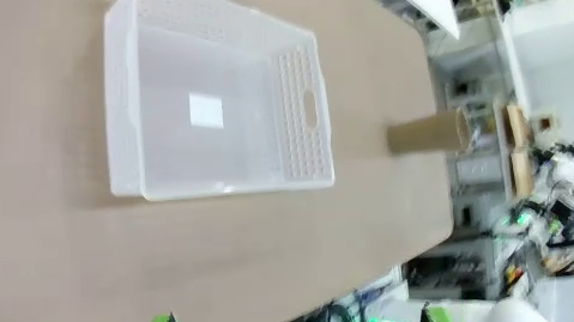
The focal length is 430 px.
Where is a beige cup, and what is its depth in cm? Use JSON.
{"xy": [445, 131], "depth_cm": 78.7}
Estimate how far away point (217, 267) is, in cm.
48.5
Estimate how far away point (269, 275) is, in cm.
55.0
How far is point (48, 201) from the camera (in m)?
0.343
